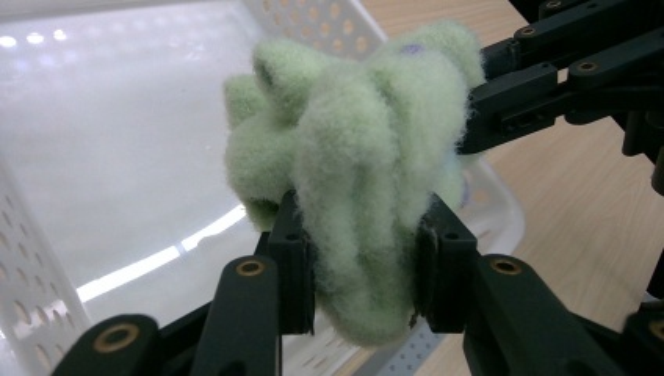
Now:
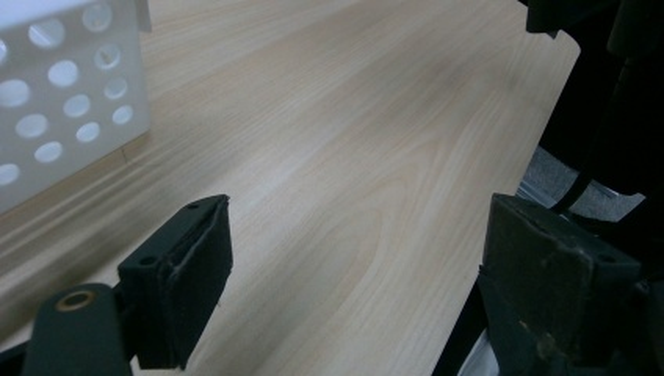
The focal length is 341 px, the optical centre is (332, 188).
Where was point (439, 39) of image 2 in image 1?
[578, 183]
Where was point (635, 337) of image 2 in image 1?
on the gripper
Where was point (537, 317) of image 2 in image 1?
on the gripper
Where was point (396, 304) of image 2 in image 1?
out of view
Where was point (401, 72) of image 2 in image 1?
[553, 214]
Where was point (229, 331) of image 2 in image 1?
out of view
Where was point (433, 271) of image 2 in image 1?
out of view
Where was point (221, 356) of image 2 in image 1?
out of view
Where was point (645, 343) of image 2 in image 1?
on the gripper
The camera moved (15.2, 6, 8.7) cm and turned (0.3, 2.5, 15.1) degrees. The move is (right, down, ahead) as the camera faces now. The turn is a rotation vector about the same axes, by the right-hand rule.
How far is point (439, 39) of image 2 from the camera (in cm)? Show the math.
Same point in image 1: (578, 183)
Lens distortion: small
Without the rotation = (578, 183) rotated by (-0.3, -2.5, -15.1) degrees = (547, 125)
Shift in x = 547 - 439 = 108 px
Pixels from centre = 547 - 332 = 215 px
Depth = (focal length * move right - pixels from centre * move ahead) / shift = (341 * 15.2 - 215 * 8.7) / 108 = (5183.2 - 1870.5) / 108 = 3312.7 / 108 = 30.7 cm
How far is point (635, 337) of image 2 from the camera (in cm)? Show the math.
Same point in image 1: it moves with the camera, so can't triangulate
Estimated depth: about 5.6 cm
